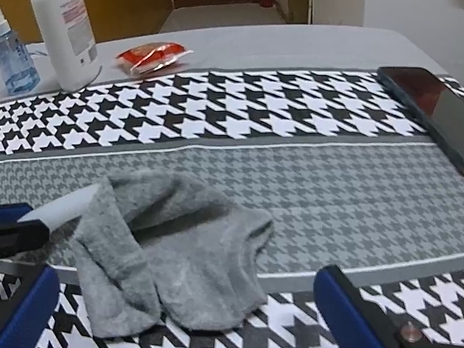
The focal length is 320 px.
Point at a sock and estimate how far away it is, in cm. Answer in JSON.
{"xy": [175, 239], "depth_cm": 16.9}
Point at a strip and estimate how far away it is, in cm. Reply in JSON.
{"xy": [67, 211], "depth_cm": 18.1}
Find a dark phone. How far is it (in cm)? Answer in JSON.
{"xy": [448, 126], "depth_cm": 19.5}
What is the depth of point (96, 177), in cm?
22.8
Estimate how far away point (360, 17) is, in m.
1.020
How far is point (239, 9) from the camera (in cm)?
312.8
